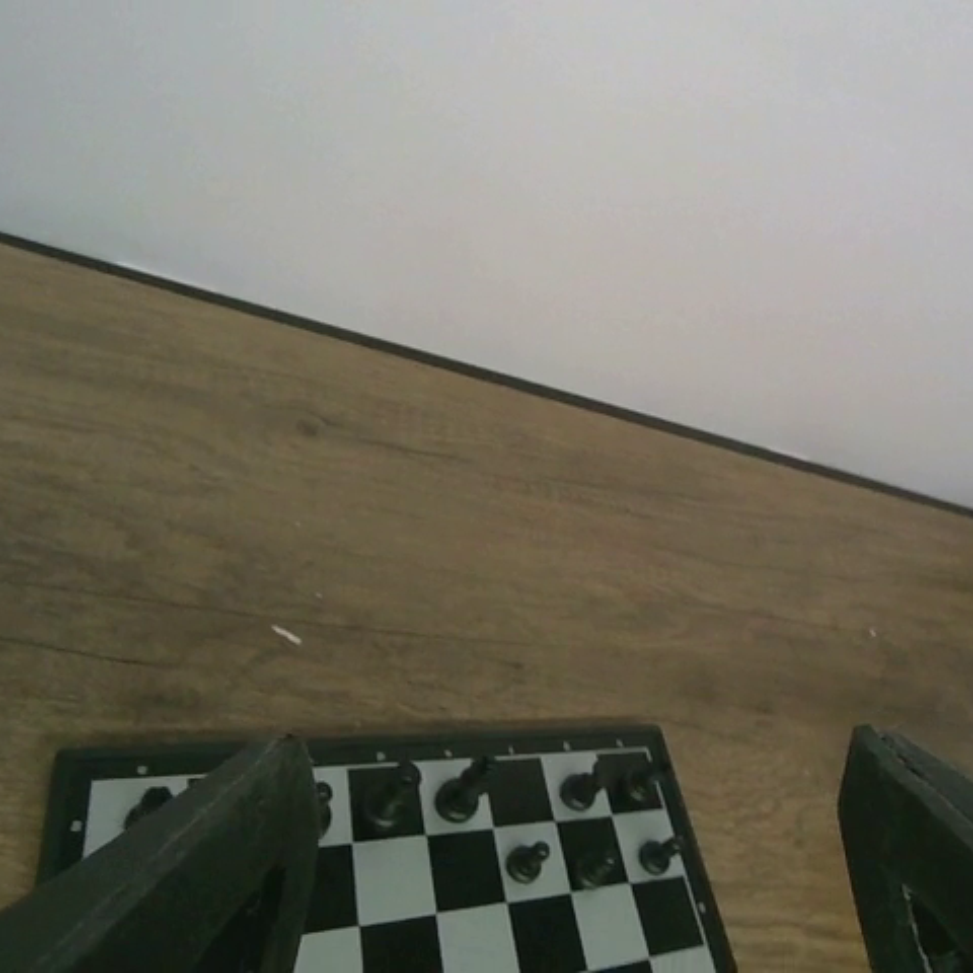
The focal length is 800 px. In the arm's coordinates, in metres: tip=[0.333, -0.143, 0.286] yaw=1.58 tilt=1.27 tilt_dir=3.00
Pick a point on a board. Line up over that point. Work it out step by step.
Board: at (420, 892)
Spot straight below the gripper: below the image
Error right in the image ≈ 0.053 m
Error up in the image ≈ 0.075 m
Image right, in the arm's axes = (cos(yaw), sin(yaw)) = (cos(1.58), sin(1.58)) = (-0.009, 1.000)
Image up, in the arm's axes = (-sin(yaw), cos(yaw)) = (-1.000, -0.009)
Move = error right × image right + error up × image up = 0.053 × (-0.009, 1.000) + 0.075 × (-1.000, -0.009) = (-0.075, 0.052) m
Target = tip + move = (0.333, -0.143) + (-0.075, 0.052) = (0.258, -0.091) m
Distance to move = √((-0.075)² + 0.052²) = 0.091 m
Lined up before moving (within 0.02 m)? 0.091 ≥ 0.02, so no
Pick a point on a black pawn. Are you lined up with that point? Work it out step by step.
Black pawn: at (457, 799)
Spot straight below the gripper: below the image
Error right in the image ≈ 0.062 m
Error up in the image ≈ 0.112 m
Image right, in the arm's axes = (cos(yaw), sin(yaw)) = (cos(1.58), sin(1.58)) = (-0.009, 1.000)
Image up, in the arm's axes = (-sin(yaw), cos(yaw)) = (-1.000, -0.009)
Move = error right × image right + error up × image up = 0.062 × (-0.009, 1.000) + 0.112 × (-1.000, -0.009) = (-0.113, 0.061) m
Target = tip + move = (0.333, -0.143) + (-0.113, 0.061) = (0.220, -0.082) m
Distance to move = √((-0.113)² + 0.061²) = 0.128 m
Lined up (within 0.02 m)? 0.128 ≥ 0.02, so no
